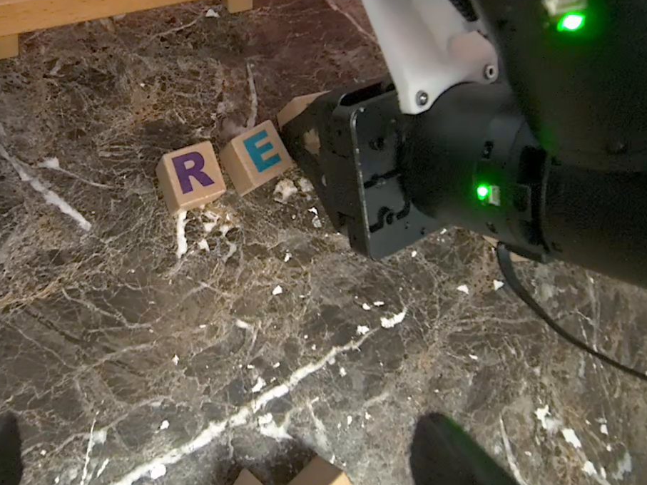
Given the point at (434, 105) and the point at (92, 424), the farther one from the lens is the point at (92, 424).
Comparing how far the point at (274, 479) and the point at (428, 75) are from the camera, the farther is the point at (274, 479).
Taking depth into account, the point at (434, 105) and the point at (277, 195) are 5 inches apart.
Subtracting the depth of the point at (511, 232) from that of the point at (153, 248) gives 3 inches.
In this image, the depth of the point at (277, 195) is roughly 12 inches.
Going straight from the point at (511, 232) to the point at (274, 479) covers 7 inches.
Measured in 3D, the distance from the point at (153, 248) to the point at (428, 75) is 7 inches.
